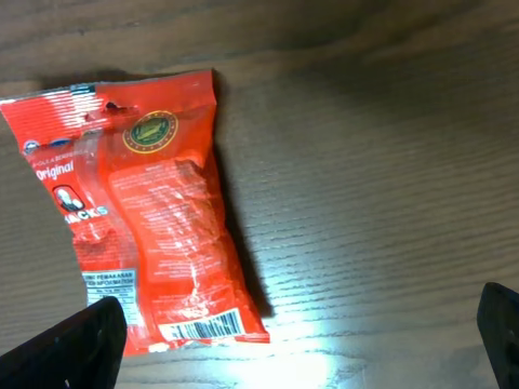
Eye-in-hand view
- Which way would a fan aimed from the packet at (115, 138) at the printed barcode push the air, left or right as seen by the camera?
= right
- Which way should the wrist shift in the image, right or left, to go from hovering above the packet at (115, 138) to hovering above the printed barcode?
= right
